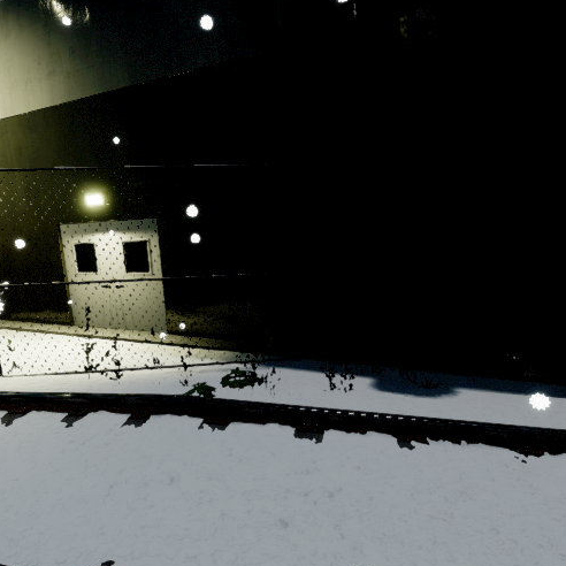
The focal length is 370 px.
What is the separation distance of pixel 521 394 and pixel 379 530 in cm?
347

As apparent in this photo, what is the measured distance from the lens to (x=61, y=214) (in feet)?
28.5

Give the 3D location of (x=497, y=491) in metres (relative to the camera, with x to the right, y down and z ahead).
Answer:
(1.50, 1.47, 2.49)

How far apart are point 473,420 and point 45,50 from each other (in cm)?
1045

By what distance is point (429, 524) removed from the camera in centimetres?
219

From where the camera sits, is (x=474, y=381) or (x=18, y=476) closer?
(x=18, y=476)

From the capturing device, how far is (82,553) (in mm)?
1947

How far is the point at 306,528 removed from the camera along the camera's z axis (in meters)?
2.15

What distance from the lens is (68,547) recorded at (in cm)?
201

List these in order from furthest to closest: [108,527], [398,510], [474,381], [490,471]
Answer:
[474,381], [490,471], [398,510], [108,527]

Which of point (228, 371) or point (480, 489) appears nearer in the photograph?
point (480, 489)

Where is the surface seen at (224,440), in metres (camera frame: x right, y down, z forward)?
(-0.53, 1.43, 3.19)

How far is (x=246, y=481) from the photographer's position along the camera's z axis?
2603 mm

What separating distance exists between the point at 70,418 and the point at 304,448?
8.10 ft

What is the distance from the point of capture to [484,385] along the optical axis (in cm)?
492

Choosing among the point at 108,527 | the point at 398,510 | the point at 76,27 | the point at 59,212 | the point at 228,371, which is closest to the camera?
the point at 108,527

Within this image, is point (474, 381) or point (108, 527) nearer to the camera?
point (108, 527)

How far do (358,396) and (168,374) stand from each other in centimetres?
278

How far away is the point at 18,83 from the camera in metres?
8.65

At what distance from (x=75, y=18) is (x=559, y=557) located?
10.6 metres

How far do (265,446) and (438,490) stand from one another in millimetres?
1386

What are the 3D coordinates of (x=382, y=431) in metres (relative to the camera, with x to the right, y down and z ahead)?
(0.90, 1.36, 3.24)

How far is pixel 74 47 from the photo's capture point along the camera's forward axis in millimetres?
7917
